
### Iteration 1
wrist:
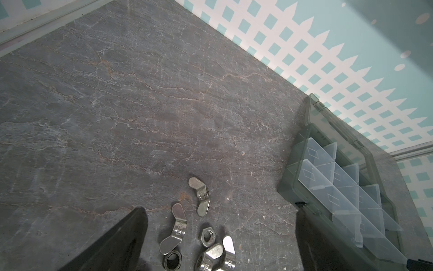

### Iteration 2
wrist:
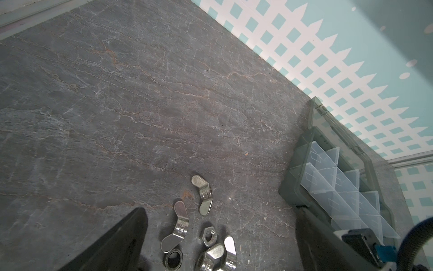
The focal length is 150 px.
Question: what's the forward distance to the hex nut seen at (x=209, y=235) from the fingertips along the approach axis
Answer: Around 6.9 cm

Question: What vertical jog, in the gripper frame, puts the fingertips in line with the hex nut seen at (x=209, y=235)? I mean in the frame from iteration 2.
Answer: Down by 13.5 cm

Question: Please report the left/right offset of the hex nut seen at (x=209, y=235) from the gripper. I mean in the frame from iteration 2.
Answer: Left by 1.3 cm

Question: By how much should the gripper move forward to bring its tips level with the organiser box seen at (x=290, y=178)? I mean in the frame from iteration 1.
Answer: Around 15.9 cm

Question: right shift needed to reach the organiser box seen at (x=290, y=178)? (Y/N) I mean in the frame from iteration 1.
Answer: Y

